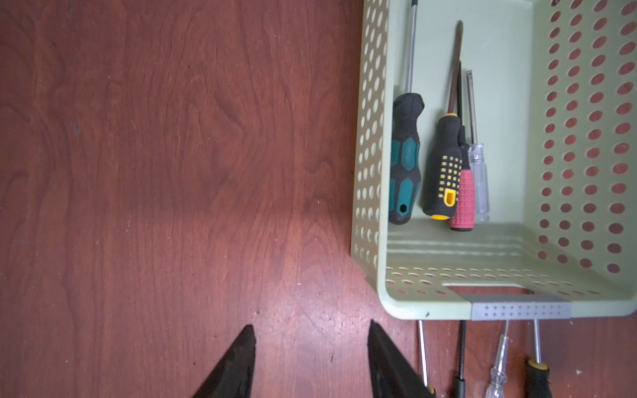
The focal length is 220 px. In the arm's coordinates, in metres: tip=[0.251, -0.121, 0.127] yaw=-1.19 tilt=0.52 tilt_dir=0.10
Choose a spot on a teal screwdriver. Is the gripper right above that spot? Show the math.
Teal screwdriver: at (405, 177)
Going straight down, the gripper lands at: (295, 262)
Gap right in the picture: about 0.089 m
Gap up in the picture: about 0.072 m
Picture right, in the arm's axes = (cos(yaw), sin(yaw)) = (cos(-1.19), sin(-1.19)) = (0.372, -0.928)
Picture up, in the arm's axes = (-sin(yaw), cos(yaw)) = (0.928, 0.372)
Move = gap right * picture right + gap up * picture up = 0.089 * (0.372, -0.928) + 0.072 * (0.928, 0.372) = (0.100, -0.056) m
New position = tip + move = (0.251, -0.121) + (0.100, -0.056) = (0.351, -0.177) m
Length of the move = sqrt(0.100^2 + (-0.056)^2) = 0.115 m
Lined up (within 0.02 m)? 0.115 >= 0.02, so no
